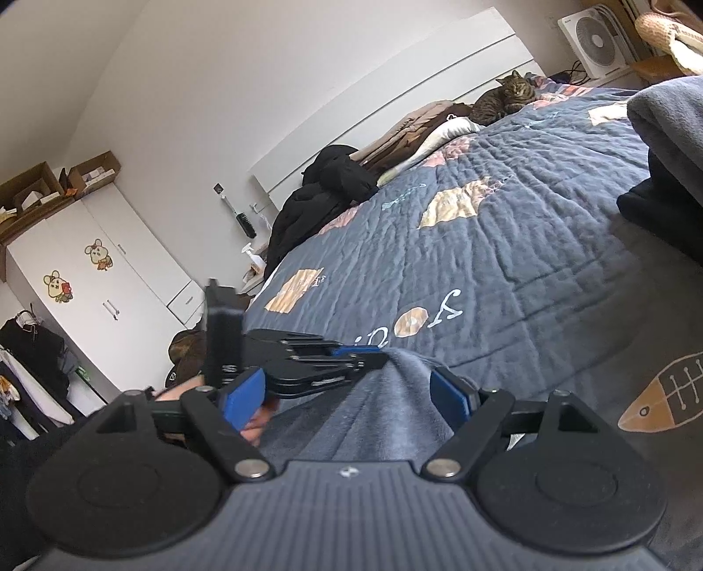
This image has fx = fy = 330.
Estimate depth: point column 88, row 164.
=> 1.8 meters
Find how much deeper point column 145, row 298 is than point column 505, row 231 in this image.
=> 1.6 meters
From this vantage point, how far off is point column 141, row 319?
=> 2.0 meters
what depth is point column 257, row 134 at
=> 1.8 meters
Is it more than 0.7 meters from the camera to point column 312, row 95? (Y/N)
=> Y
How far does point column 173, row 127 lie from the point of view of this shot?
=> 1.8 meters
